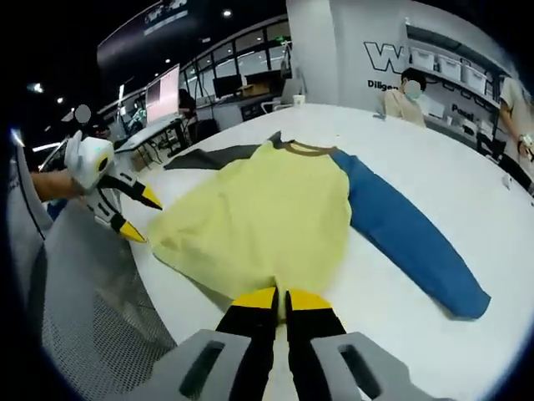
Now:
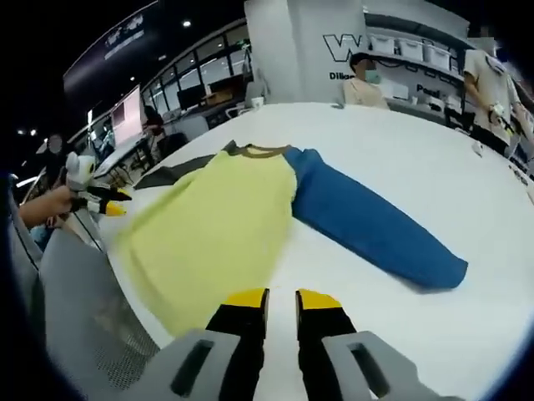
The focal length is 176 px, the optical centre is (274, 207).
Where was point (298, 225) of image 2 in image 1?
[352, 233]
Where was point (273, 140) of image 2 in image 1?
[314, 140]
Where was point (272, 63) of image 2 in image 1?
[312, 62]
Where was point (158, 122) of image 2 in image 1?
[191, 106]
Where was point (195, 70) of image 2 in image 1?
[232, 60]
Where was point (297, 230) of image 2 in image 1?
[351, 237]
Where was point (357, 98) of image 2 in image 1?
[398, 110]
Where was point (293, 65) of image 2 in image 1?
[333, 68]
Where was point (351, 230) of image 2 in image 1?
[400, 247]
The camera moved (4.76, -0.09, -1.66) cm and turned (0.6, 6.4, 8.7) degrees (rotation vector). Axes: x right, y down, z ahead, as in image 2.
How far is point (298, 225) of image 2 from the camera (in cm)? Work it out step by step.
Match in image 1: (352, 233)
Lens distortion: too large to triangulate
Depth ~ 24.4 cm
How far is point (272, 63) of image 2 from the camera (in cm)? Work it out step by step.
Match in image 1: (312, 62)
Lens distortion: too large to triangulate
Depth ~ 195.5 cm
